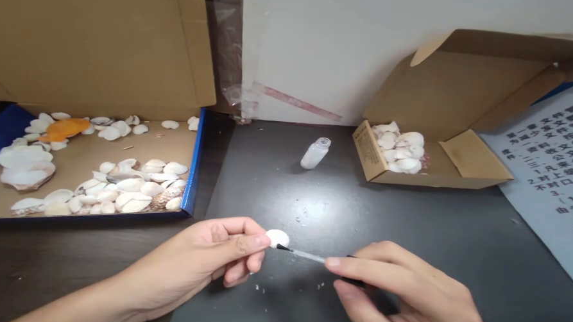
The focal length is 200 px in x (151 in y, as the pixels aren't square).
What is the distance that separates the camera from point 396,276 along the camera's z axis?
11.4 centimetres

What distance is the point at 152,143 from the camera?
0.276 meters

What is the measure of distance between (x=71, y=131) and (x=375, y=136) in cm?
43.7

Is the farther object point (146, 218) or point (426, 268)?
point (146, 218)

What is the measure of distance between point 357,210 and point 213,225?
18.3 cm

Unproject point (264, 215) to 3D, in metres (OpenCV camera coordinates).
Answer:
(-0.027, 0.086, 0.239)

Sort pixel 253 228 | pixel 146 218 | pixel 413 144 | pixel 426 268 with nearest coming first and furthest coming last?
pixel 426 268, pixel 253 228, pixel 146 218, pixel 413 144

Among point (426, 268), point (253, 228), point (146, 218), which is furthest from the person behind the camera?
point (146, 218)

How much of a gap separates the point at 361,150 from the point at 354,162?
28mm

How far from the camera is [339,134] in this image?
14.53 inches

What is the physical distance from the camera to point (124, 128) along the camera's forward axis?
27.5 cm

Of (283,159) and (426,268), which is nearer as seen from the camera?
(426,268)

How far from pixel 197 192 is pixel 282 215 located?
0.371ft

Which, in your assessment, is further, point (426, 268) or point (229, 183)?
point (229, 183)

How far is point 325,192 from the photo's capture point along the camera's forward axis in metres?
0.279

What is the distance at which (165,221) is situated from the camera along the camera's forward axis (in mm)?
217

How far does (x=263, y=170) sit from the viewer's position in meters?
0.283

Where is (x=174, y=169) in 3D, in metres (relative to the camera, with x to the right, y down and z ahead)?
(-0.148, 0.014, 0.250)

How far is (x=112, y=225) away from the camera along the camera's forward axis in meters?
0.205

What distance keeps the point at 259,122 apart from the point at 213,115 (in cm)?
8.0

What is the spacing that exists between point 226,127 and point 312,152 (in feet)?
0.513

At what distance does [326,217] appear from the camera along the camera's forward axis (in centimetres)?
25.6

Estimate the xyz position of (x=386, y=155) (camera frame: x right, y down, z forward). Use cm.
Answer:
(12.8, -0.9, 28.2)
